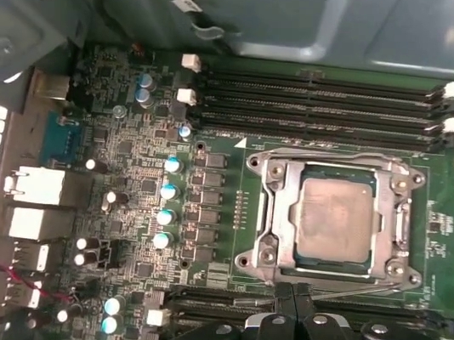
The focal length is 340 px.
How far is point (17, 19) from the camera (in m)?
0.128
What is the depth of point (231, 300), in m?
0.180
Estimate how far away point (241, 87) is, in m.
0.197
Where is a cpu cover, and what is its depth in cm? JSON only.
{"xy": [393, 215], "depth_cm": 18.4}
